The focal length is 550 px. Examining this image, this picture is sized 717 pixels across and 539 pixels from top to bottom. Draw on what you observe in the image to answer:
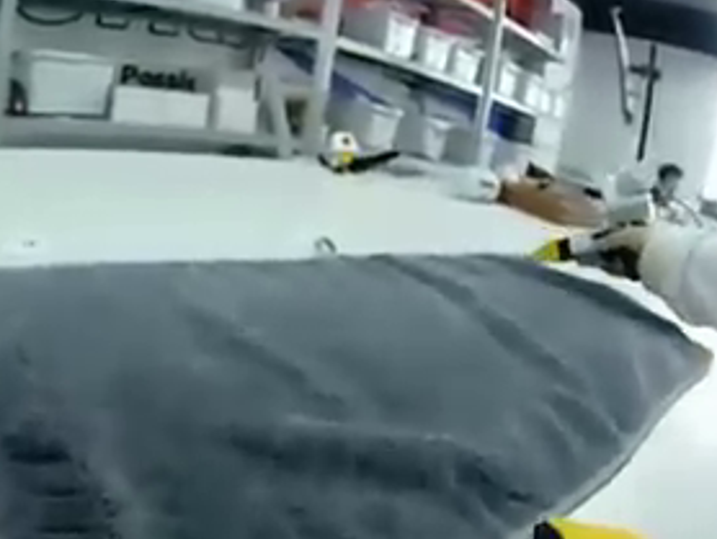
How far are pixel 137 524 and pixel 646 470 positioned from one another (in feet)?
0.93

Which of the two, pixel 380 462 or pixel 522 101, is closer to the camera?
pixel 380 462

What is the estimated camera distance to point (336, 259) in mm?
528

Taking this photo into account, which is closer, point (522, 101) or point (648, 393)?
point (648, 393)

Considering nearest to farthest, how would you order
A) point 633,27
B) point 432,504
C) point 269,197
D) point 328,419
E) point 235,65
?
point 432,504, point 328,419, point 269,197, point 235,65, point 633,27

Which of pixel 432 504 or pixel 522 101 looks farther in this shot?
pixel 522 101

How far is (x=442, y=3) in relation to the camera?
11.656ft

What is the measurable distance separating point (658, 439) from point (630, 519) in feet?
0.37

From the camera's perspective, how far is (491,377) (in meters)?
0.35

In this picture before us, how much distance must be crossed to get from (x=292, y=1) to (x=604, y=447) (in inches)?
126.83

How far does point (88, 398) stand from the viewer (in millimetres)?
214

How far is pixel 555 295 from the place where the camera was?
0.60 m

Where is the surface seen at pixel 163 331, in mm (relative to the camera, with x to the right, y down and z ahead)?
(-110, 35, 296)

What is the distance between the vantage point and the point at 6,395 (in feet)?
0.64

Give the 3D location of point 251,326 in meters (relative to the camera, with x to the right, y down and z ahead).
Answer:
(-0.066, 0.035, 0.336)

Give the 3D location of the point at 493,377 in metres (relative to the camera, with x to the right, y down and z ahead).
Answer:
(0.091, 0.068, 0.348)

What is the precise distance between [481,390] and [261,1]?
305.2 centimetres

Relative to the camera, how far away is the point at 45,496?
0.15m

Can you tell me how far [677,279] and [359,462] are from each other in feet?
1.72

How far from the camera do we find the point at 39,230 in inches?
16.76

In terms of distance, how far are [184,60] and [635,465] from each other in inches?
114.13

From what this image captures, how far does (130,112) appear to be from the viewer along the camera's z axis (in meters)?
2.14

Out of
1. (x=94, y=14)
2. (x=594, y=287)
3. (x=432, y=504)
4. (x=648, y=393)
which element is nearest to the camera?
(x=432, y=504)
